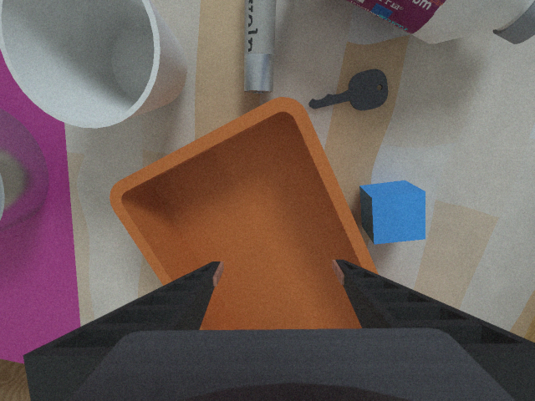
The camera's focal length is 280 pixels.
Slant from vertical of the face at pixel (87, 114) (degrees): 10
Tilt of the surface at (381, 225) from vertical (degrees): 90
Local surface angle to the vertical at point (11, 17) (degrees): 10
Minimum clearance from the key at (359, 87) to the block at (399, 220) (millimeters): 58
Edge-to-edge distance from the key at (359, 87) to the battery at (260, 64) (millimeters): 28
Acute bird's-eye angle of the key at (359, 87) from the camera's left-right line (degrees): 13
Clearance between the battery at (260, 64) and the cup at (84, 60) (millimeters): 43
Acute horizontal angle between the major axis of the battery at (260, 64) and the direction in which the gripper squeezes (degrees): 87
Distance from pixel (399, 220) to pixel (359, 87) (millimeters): 100
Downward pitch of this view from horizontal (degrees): 73
